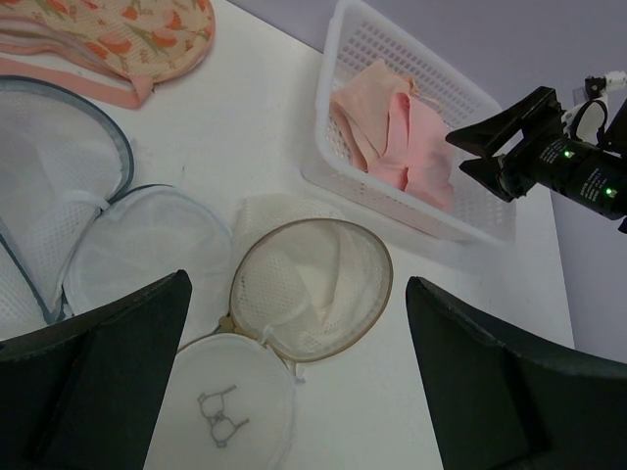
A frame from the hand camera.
Prompt: How far ahead of the fingertips, along the gripper's axis, is the laundry bag at (x=245, y=377)?
(A) 0.058 m
(B) 0.011 m
(C) 0.020 m
(D) 0.034 m
Response: A

Prompt: What is the projected distance from the fingertips to the small black line drawing at (x=217, y=419) along the approach direction?
(A) 0.017 m
(B) 0.032 m
Response: A

Prompt: How far left/right must the TCP travel to sit in line with the small black line drawing at (x=217, y=419)?
(A) left by 0.086 m
(B) right by 0.086 m
Response: A

Prompt: Is the laundry bag at (x=245, y=377) positioned to the left or right of the gripper in this frame?
(A) left
(B) right
Response: A

